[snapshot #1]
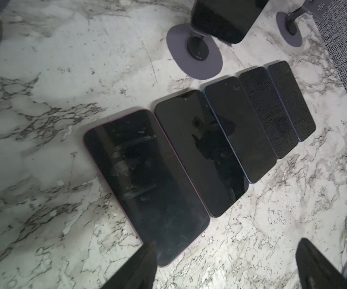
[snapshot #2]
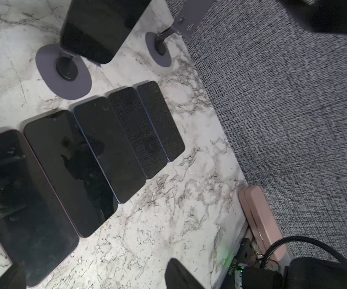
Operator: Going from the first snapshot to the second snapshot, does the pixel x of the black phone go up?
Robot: no
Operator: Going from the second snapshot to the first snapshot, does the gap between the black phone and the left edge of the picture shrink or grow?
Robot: grow
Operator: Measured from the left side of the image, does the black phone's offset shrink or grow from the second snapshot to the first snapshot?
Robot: grow
